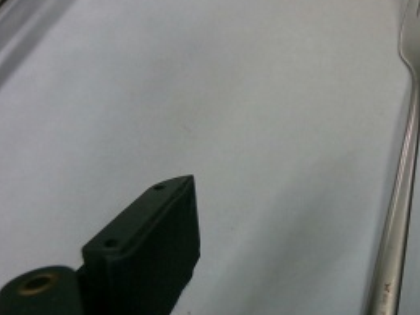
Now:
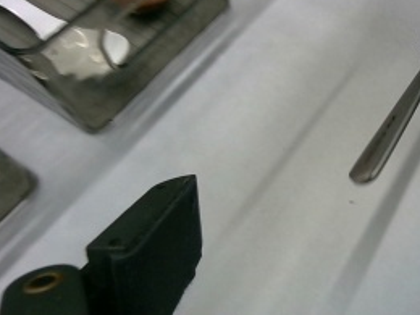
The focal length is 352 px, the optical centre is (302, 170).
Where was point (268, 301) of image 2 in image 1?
[337, 94]
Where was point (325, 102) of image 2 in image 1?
out of view
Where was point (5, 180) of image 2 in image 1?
out of view
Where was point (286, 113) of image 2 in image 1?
out of view
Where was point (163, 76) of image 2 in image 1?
out of view
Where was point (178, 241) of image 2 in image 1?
on the gripper
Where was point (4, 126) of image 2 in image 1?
out of view
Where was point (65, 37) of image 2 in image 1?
out of view
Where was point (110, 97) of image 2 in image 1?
out of view
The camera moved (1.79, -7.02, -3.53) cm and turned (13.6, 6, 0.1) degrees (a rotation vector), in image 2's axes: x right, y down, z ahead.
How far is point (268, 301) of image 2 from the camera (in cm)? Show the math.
In image 1: (337, 94)
Lens distortion: small
Without the rotation = (337, 94) rotated by (-13.6, -6, -0.1) degrees = (299, 179)
Shift in y = 179 - 301 = -122 px
Pixels from centre = 179 - 170 = 9 px
Depth = (focal length · move down - pixels from centre · move ahead) / shift = (352 · (-7.02) - 9 · (-3.53)) / (-122) = (-2471.04 - (-31.77)) / (-122) = -2439.27 / (-122) = 20.0 cm
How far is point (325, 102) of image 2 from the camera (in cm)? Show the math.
In image 1: out of view, so can't triangulate
Estimated depth ≈ 25.5 cm
